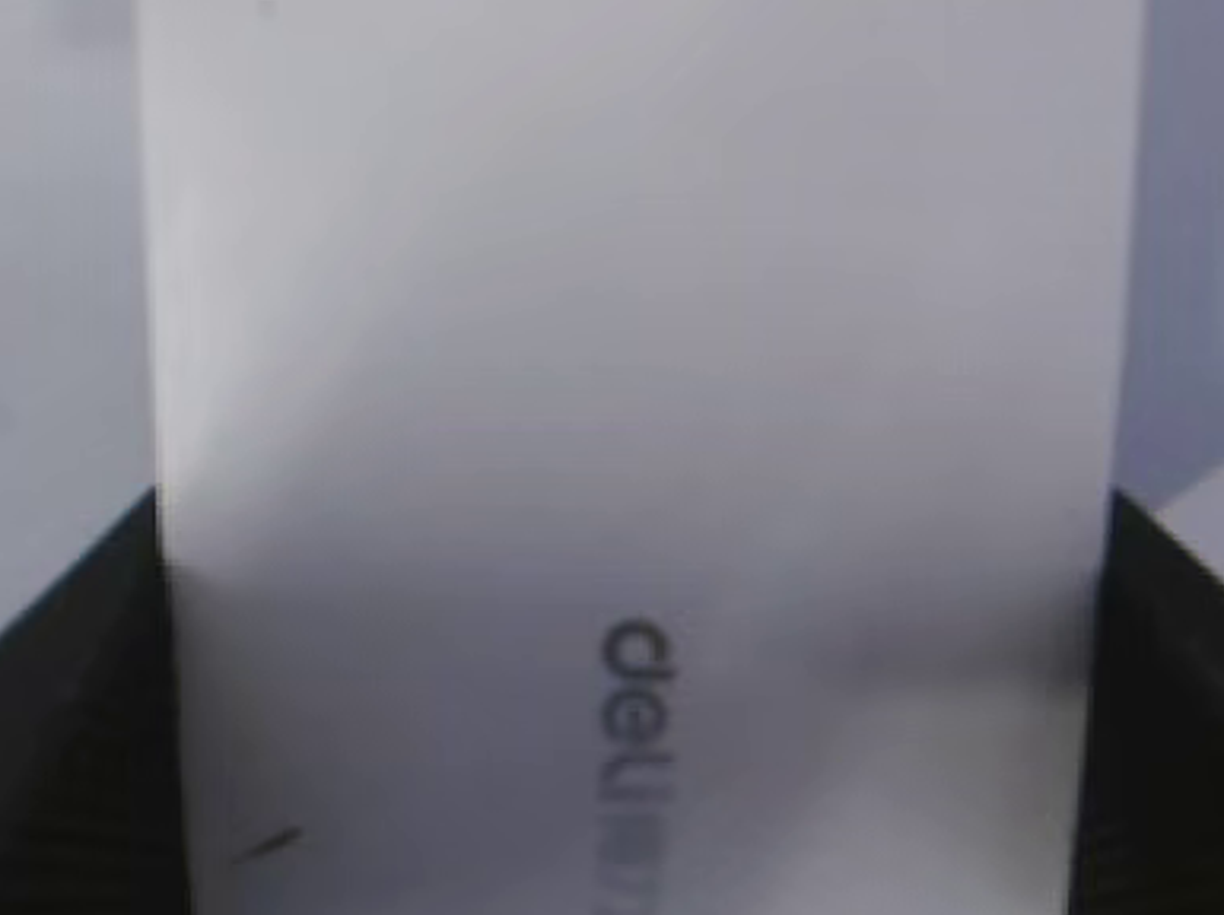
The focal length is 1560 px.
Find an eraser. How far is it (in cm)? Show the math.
Position in the image: (643, 271)
Edge pixels: (154, 382), (1117, 382)
Span in the image = 1117 - 154 = 963 px
Real span ≈ 6.1 cm
Distance from the camera = focal length × real span / span in the image = 1560 × 6.1 / 963 = 9.9 cm
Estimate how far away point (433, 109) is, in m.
0.096
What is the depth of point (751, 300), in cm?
9.8
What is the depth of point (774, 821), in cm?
10.6
